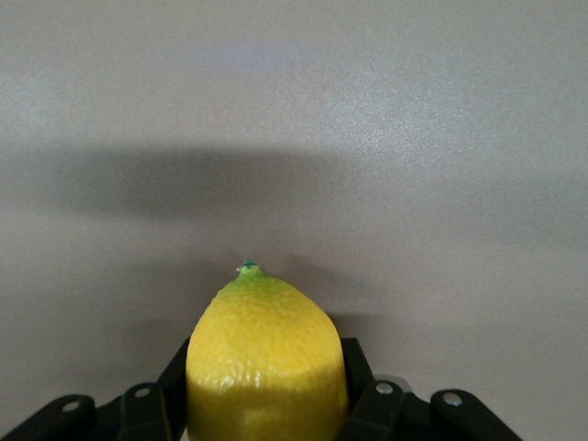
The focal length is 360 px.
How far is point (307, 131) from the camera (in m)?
0.149
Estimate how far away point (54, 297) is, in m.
0.165
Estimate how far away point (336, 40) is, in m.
0.141
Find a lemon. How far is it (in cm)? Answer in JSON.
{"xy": [266, 369], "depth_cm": 11.1}
